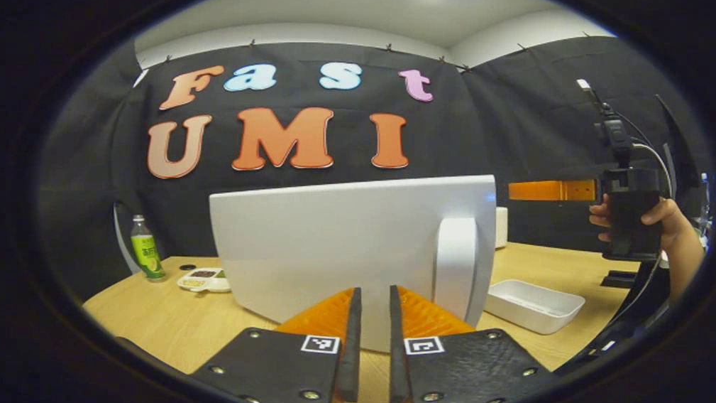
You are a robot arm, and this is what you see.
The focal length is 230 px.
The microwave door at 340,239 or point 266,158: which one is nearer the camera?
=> Going with the microwave door at 340,239.
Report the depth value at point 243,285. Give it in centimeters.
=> It's 27.8 cm away.
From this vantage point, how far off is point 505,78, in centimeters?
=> I'd say 97.3 cm.
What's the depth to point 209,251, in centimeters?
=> 67.8 cm or so.
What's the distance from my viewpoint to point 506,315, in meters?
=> Estimated at 0.229 m.
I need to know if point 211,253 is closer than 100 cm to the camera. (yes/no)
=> yes
